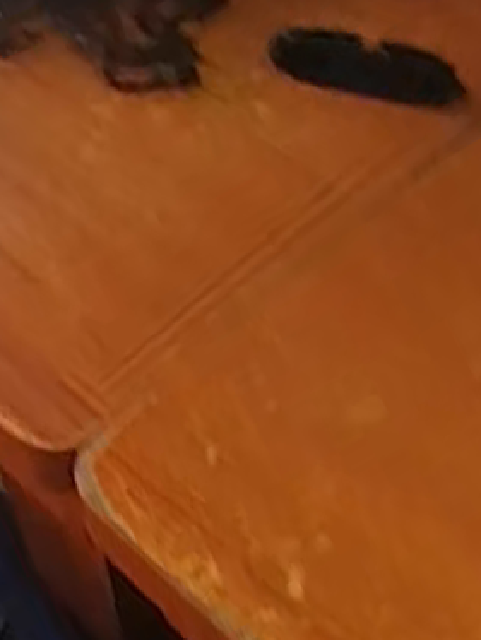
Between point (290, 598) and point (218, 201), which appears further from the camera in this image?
point (218, 201)

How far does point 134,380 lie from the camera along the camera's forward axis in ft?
1.318

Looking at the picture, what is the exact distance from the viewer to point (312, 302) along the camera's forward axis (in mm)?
427

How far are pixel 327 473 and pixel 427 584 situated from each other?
4.8cm

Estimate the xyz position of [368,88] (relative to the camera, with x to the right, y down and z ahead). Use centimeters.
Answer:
(5.4, -9.7, 50.6)

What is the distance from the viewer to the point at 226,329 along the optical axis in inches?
16.37

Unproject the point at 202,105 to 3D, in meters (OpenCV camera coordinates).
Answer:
(-0.015, -0.089, 0.502)

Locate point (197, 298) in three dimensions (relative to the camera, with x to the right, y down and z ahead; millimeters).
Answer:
(-15, -7, 422)

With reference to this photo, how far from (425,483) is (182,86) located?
0.212 metres

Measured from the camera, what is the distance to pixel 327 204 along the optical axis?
454 mm

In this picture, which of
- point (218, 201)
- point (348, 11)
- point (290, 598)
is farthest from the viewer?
point (348, 11)

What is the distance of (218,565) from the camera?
1.208 ft

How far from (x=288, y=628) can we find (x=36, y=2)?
0.994ft

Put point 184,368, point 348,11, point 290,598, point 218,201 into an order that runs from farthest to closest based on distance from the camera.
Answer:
point 348,11, point 218,201, point 184,368, point 290,598

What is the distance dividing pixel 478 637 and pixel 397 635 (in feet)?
0.079

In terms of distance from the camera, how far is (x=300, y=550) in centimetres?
37.0

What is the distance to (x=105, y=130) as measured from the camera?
0.493 metres

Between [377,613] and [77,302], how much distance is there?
152mm

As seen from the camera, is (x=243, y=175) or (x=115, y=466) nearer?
(x=115, y=466)

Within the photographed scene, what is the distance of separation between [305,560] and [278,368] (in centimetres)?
7.1

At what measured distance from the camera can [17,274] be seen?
437 mm

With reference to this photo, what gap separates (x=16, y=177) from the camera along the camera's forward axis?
468 millimetres
